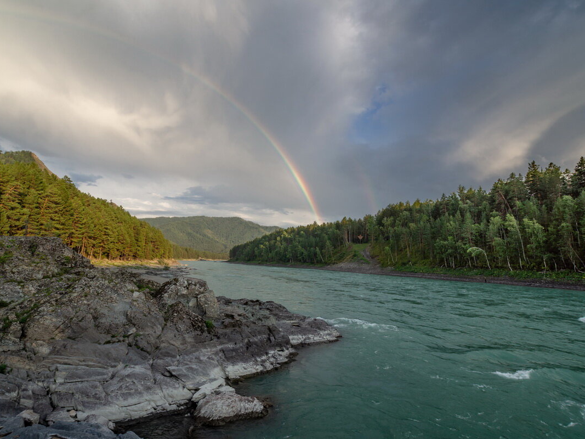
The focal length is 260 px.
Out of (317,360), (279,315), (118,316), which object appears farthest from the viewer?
(279,315)

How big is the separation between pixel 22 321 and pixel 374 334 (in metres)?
20.8

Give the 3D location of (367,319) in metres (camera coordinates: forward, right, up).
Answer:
(25.27, 7.35, -9.77)

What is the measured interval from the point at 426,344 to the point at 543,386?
6.49 meters

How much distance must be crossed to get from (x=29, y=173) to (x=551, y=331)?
92.2m

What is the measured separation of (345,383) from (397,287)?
145 feet

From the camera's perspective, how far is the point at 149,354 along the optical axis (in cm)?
1239

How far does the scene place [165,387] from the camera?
10.8 metres

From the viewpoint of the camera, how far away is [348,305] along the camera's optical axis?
108 ft

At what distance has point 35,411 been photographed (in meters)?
8.06

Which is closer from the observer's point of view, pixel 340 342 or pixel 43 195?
pixel 340 342

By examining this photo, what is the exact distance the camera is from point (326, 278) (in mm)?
76478

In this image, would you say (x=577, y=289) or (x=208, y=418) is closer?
(x=208, y=418)

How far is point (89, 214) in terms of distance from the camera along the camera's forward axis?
243 feet

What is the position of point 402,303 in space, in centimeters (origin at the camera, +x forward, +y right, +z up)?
(3480, 1477, -1127)

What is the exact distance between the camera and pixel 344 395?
11.9m

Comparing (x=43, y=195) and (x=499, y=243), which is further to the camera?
(x=499, y=243)

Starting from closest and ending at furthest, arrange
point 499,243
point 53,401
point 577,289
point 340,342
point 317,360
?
point 53,401 < point 317,360 < point 340,342 < point 577,289 < point 499,243

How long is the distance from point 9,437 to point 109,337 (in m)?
6.56

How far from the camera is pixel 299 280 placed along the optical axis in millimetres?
69772

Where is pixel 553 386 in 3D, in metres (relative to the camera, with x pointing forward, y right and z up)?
(12.61, 12.82, -8.20)

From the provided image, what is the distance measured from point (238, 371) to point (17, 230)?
63.1 m

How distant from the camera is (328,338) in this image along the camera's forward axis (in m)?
19.3
